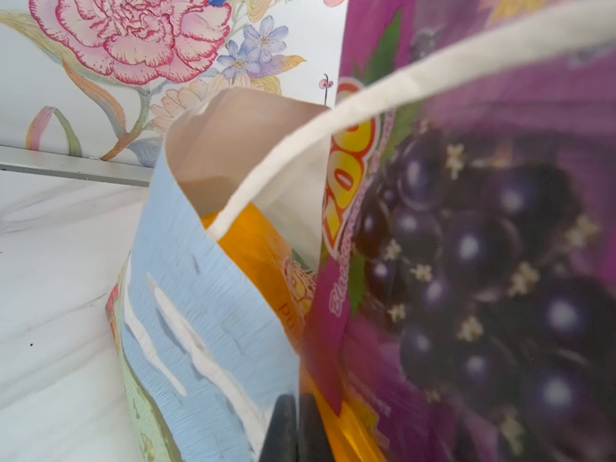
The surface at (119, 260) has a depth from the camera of 0.333 m.
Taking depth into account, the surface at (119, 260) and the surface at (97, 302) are 0.045 m apart.
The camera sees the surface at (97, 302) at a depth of 0.303 m.
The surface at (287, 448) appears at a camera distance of 0.074 m.
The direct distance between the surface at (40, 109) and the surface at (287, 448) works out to 0.401 m.
